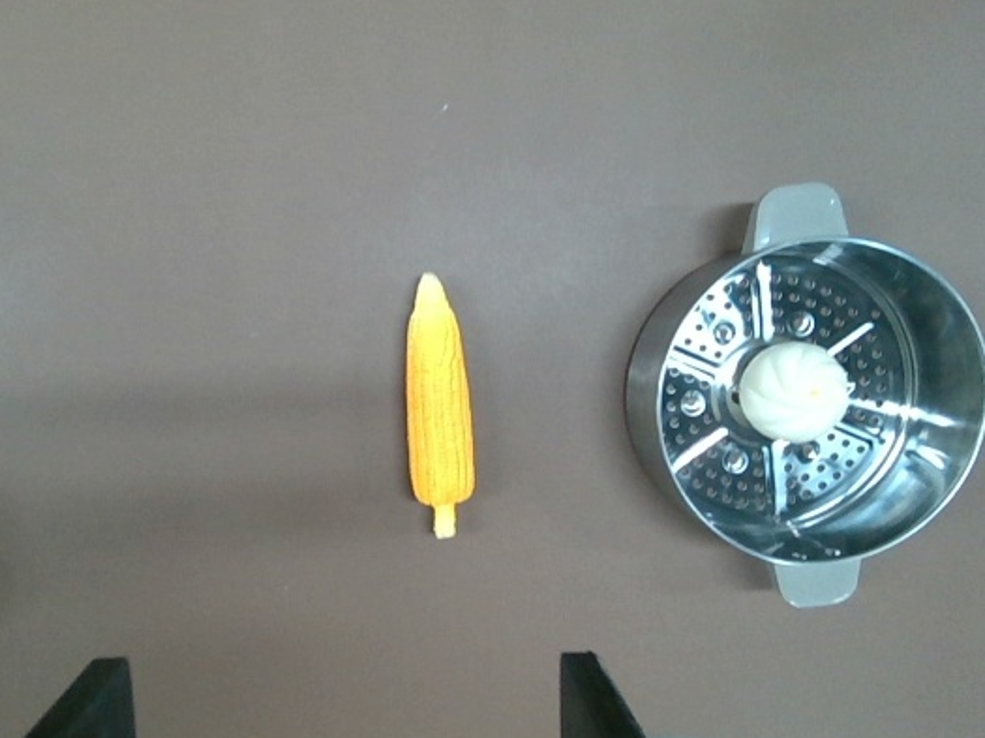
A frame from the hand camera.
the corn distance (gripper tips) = 0.39 m.
